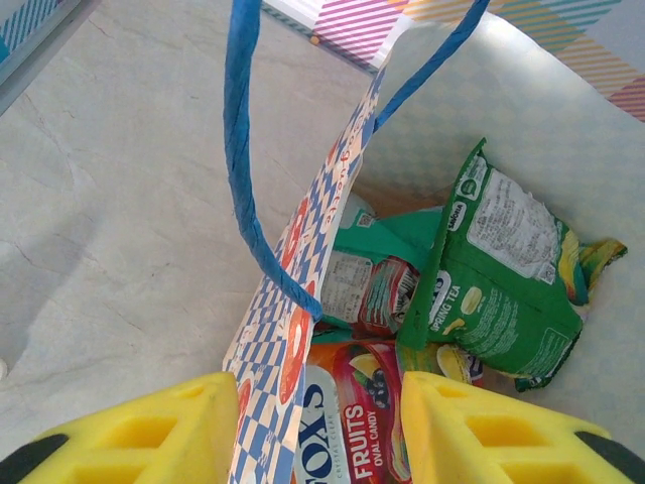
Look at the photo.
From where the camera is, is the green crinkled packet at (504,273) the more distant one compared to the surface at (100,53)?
No.
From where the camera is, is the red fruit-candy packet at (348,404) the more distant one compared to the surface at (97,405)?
No.
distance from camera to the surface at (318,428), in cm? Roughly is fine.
The depth is 24 cm.
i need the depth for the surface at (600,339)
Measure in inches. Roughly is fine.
Looks like 11 in.
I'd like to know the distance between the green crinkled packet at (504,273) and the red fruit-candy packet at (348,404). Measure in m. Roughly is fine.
Roughly 0.13 m.
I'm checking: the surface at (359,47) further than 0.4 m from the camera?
Yes.
